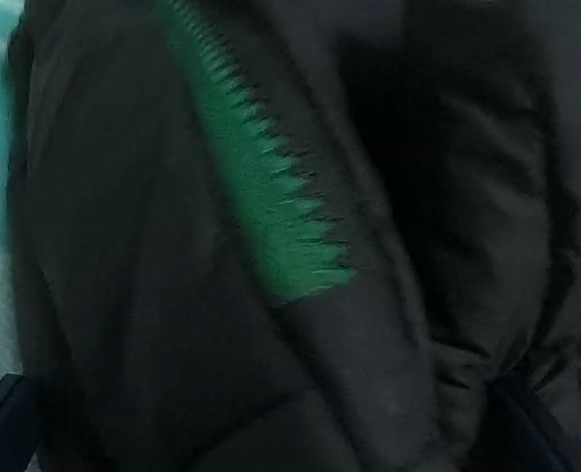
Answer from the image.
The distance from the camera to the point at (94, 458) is 11.1 cm.
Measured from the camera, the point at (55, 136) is 11.3 cm away.
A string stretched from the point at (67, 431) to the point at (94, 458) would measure 1.0 cm.
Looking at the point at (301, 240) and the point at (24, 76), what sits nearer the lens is the point at (301, 240).
